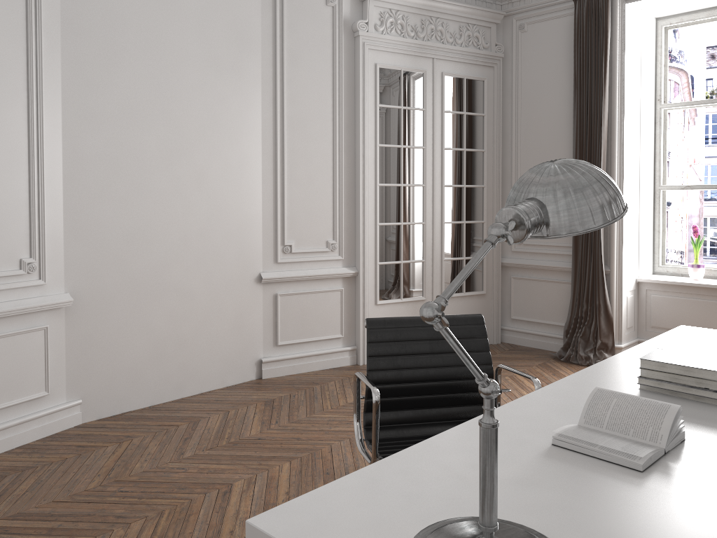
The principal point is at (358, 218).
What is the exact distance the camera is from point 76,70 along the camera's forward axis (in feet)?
12.3

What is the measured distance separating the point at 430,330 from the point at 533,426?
0.71 meters

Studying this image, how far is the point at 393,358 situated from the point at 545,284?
12.3ft

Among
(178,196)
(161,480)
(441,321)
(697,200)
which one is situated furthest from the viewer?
(697,200)

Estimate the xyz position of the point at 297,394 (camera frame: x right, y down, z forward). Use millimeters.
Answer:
(-435, 1244, 4393)

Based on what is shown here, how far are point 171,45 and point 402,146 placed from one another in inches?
81.6

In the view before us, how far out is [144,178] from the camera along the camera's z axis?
4072 mm

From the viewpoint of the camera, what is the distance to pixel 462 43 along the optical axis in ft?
18.5

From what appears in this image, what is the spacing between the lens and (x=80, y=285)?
3787 mm

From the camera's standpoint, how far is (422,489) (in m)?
1.33

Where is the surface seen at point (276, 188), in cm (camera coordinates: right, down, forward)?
(-63, -23, 481)

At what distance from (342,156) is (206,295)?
158 centimetres

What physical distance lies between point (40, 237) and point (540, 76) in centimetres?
434

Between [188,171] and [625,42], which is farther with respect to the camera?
[625,42]

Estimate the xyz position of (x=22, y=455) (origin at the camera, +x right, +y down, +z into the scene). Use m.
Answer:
(-1.81, 1.27, 3.33)

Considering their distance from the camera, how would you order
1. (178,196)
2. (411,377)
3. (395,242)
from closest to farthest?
(411,377) → (178,196) → (395,242)

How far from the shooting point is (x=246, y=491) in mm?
2917

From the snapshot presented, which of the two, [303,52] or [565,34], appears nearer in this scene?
[303,52]

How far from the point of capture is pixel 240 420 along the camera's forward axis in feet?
12.7

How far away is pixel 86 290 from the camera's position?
12.5 feet

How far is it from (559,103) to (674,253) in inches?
147

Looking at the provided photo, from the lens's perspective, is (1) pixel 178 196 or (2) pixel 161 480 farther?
(1) pixel 178 196

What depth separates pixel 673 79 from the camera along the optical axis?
26.4 ft
